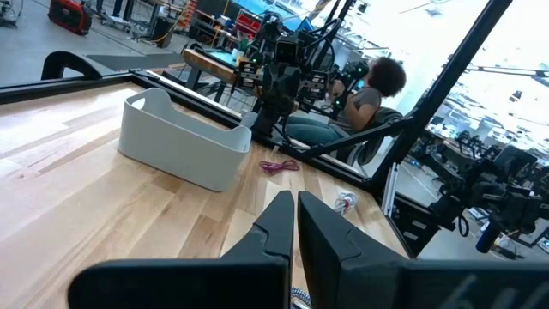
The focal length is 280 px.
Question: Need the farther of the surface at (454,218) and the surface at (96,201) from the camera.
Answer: The surface at (454,218).

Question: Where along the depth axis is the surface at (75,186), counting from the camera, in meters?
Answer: Approximately 0.331 m.

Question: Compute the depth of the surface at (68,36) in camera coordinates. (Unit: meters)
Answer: Approximately 3.421 m.

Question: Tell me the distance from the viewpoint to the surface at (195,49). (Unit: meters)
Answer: Approximately 1.745 m.

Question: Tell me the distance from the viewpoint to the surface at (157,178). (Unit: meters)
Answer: Approximately 0.419 m.

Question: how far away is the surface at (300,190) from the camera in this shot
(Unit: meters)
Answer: Approximately 0.611 m.

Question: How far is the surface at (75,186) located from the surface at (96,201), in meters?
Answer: Approximately 0.033 m.

